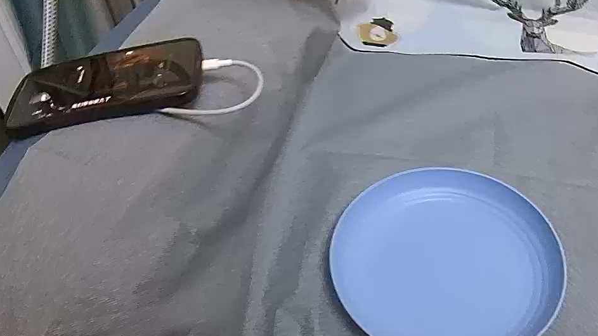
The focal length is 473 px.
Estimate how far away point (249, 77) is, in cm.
33.4
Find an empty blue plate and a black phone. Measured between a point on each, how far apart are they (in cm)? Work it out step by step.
Empty blue plate: at (444, 264), depth ~ 39.4 cm
Black phone: at (106, 85), depth ~ 30.3 cm
Difference in the image plane ~ 29.3 cm
Depth difference = 39.4 - 30.3 = 9.1 cm
Straight-line distance = sqrt(difference in the image plane**2 + depth difference**2) = sqrt(29.3**2 + 9.1**2) = 30.7 cm
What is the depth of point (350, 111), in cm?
52.5
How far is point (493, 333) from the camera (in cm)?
35.1
